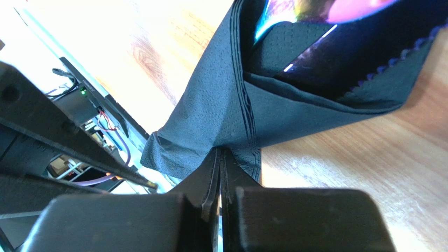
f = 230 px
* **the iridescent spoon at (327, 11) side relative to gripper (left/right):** right
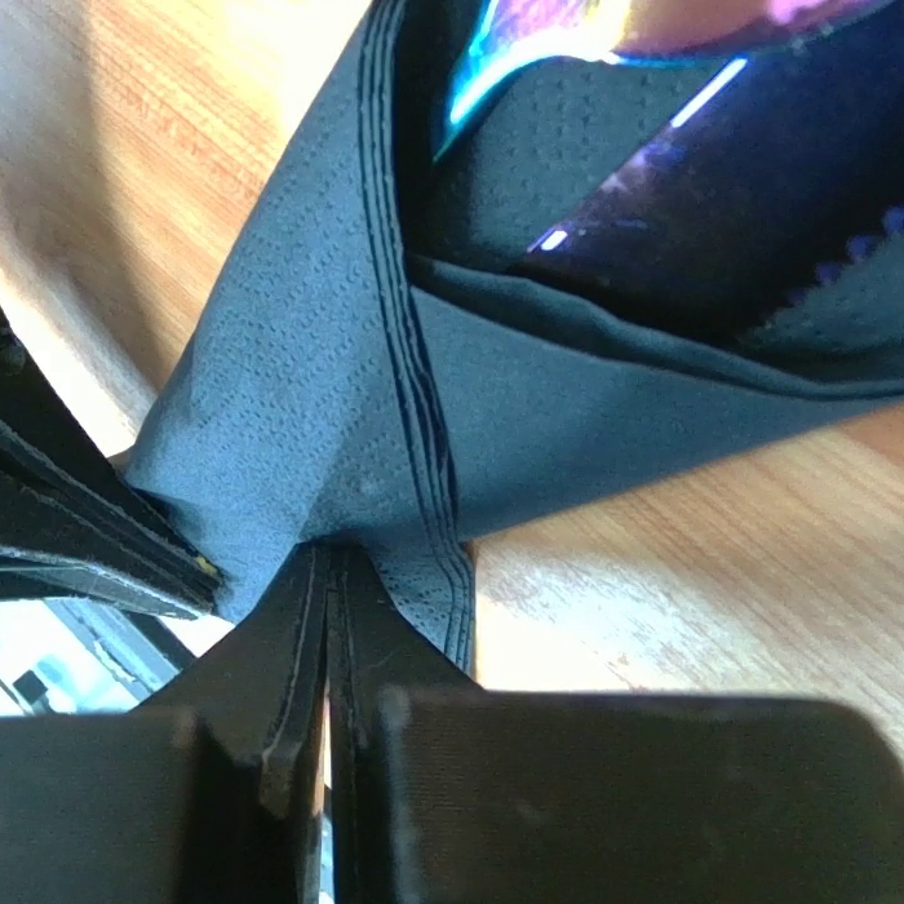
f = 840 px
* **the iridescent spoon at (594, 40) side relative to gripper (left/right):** right
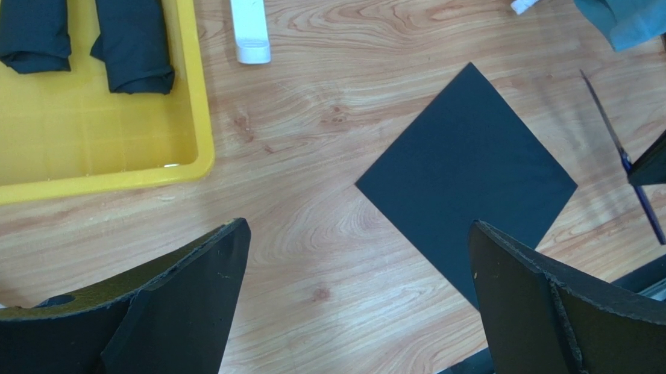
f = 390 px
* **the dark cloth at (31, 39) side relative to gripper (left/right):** left
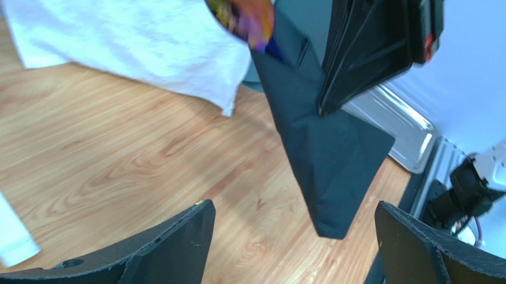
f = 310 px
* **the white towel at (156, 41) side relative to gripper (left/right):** left
